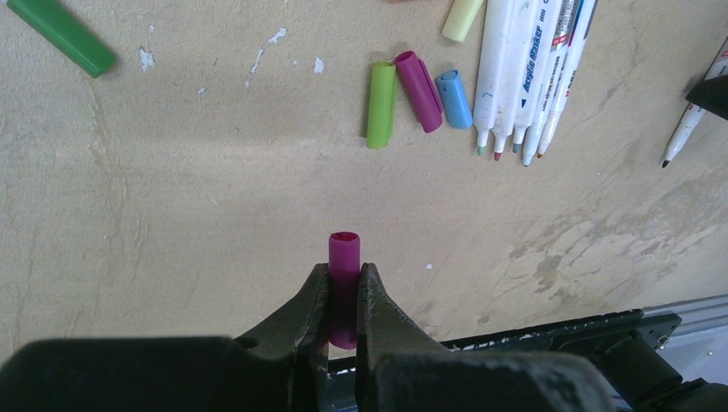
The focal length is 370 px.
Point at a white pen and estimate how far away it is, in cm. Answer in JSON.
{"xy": [686, 126], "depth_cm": 26.8}
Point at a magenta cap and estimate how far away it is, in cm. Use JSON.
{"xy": [413, 73], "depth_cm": 17.7}
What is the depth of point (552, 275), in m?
0.334
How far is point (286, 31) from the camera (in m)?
0.159
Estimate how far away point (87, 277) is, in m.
0.196
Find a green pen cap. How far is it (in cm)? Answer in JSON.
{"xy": [383, 92], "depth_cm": 17.8}
